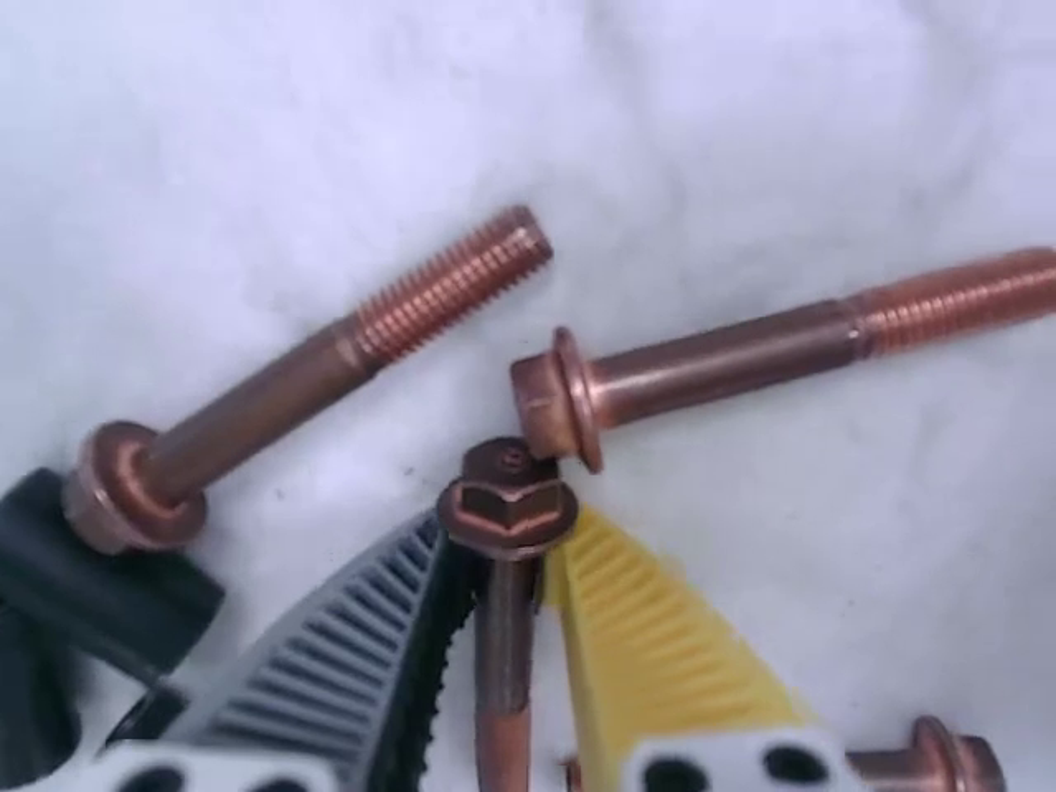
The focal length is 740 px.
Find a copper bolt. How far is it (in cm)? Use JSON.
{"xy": [573, 396], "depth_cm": 11.4}
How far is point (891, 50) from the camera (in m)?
0.105
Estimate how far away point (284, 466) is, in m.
0.134
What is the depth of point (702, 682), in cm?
9.0
